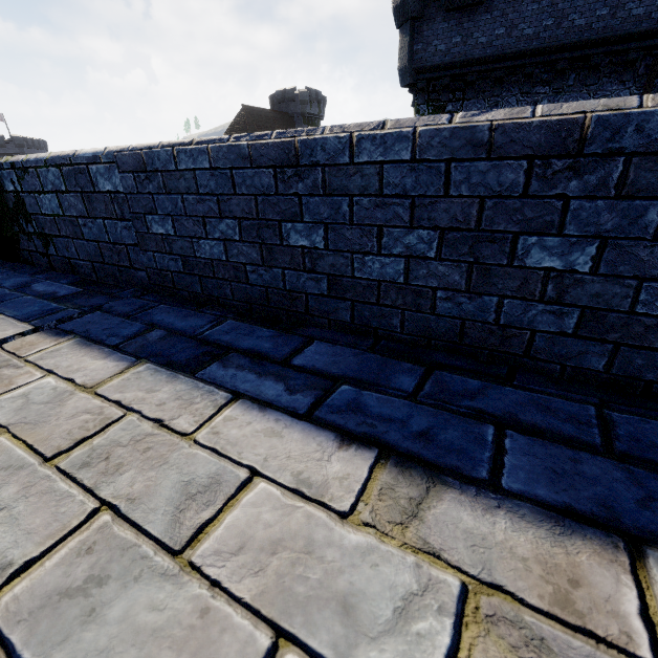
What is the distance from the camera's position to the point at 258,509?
0.94 metres

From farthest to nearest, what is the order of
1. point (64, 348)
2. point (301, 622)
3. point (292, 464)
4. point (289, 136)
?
point (64, 348)
point (289, 136)
point (292, 464)
point (301, 622)

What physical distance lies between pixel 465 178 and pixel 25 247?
4.20 meters

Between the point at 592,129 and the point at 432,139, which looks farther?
the point at 432,139

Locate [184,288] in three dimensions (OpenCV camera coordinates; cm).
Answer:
(-104, -30, 244)

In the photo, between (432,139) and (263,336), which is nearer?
(432,139)

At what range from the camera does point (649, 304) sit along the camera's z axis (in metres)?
1.19

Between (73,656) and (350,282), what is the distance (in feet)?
5.02

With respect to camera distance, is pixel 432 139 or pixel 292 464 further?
pixel 432 139

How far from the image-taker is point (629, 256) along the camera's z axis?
3.83 ft

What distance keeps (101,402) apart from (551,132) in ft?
6.51

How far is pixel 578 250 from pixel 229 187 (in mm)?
1690

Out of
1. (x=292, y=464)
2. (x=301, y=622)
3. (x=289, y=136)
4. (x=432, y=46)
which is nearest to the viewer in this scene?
(x=301, y=622)

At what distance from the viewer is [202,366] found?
1.68 m

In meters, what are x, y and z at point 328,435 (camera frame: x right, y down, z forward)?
(0.00, 0.38, 1.19)

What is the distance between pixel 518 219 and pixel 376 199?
0.58 m

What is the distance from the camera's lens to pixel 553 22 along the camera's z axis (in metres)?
11.4

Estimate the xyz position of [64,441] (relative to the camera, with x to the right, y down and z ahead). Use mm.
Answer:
(-949, 403, 1211)

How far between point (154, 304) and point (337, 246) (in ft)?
4.82

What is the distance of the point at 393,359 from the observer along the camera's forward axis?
162cm

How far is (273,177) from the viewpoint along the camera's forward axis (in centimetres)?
172

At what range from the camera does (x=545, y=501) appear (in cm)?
94

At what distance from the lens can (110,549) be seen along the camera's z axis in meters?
0.85
